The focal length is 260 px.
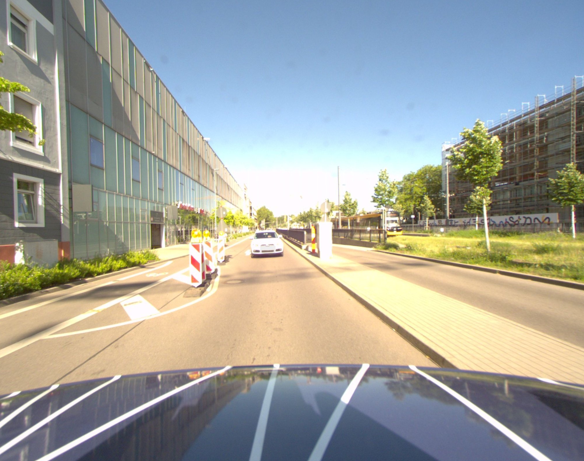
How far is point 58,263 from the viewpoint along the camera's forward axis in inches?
362

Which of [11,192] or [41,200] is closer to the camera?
[11,192]

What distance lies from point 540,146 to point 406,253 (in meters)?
48.8

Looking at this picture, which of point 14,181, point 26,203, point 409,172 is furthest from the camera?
point 409,172

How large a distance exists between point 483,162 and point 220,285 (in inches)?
445

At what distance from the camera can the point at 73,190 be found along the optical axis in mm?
13849

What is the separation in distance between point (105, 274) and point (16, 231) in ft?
15.7

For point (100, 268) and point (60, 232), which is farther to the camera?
point (60, 232)

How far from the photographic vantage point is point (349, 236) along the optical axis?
28052 millimetres

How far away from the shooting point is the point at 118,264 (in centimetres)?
1130

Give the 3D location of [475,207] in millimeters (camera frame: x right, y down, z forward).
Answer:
(21564, -2735, 32605)

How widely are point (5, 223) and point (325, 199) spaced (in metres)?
36.2

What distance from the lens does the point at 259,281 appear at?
28.8ft

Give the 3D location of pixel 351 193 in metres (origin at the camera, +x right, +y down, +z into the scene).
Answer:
(7.01, -4.39, 32.00)

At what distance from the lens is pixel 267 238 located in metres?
18.3

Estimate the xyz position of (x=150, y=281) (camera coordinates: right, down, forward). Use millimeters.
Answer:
(-5106, 1848, 9207)

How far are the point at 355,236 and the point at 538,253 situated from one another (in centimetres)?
1371

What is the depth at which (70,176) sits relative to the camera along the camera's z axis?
14142mm

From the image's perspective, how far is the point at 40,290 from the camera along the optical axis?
716 cm

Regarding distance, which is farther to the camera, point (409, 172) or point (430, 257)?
point (409, 172)

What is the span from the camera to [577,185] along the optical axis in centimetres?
2247

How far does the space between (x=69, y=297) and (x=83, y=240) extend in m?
10.1

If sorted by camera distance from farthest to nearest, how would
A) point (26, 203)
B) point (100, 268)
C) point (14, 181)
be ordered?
point (26, 203), point (14, 181), point (100, 268)
